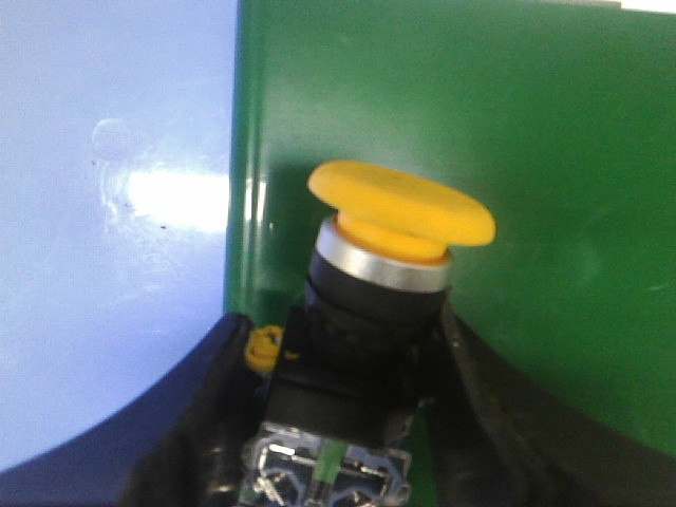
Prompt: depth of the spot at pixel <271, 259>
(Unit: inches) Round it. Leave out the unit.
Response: 6

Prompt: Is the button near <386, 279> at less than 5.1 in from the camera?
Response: Yes.

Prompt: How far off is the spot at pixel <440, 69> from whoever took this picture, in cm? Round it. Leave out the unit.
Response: 15

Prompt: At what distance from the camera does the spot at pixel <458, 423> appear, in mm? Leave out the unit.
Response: 93

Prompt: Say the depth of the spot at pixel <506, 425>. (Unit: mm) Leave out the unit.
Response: 77

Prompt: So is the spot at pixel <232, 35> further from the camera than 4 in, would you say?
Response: Yes.

